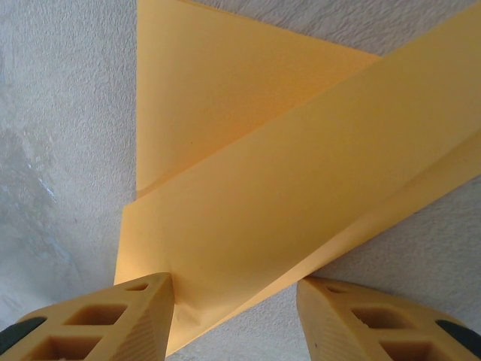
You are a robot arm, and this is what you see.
To be aimed dead at the paper near column 239, row 223, I should move in my camera view up.
The camera sees the paper near column 239, row 223 at a depth of 8 centimetres.
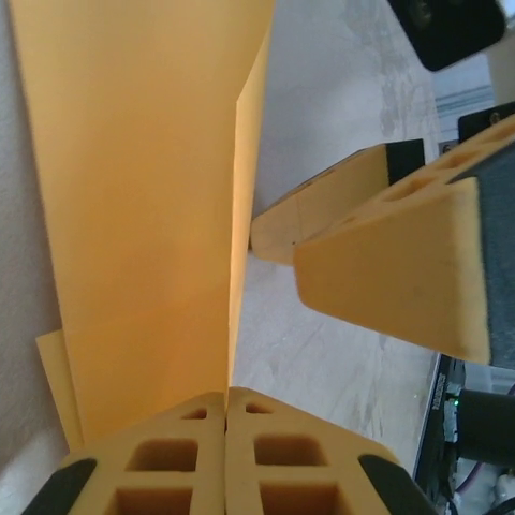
To be aimed dead at the paper near column 134, row 85, I should move in my camera view up.
The camera sees the paper near column 134, row 85 at a depth of 11 centimetres.
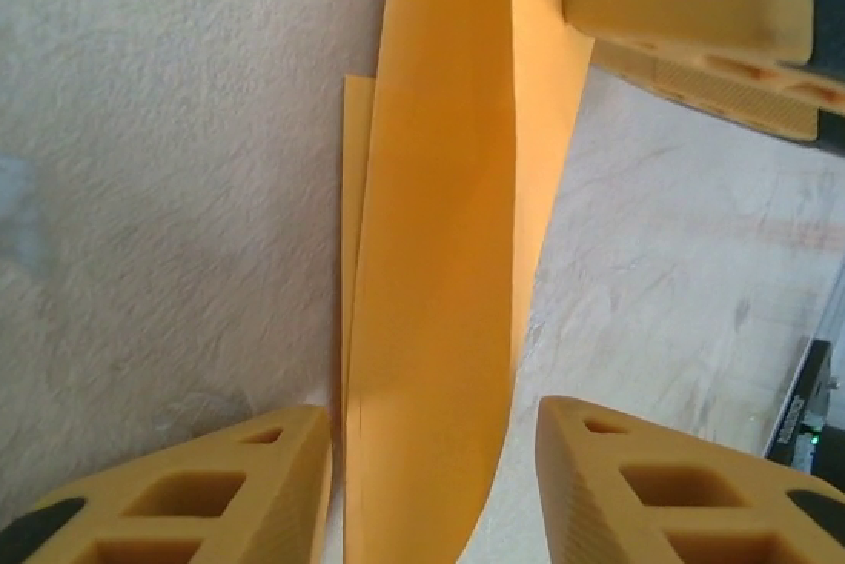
To be aimed dead at the paper near column 481, row 68, I should move in my camera view up.
The camera sees the paper near column 481, row 68 at a depth of 10 centimetres.
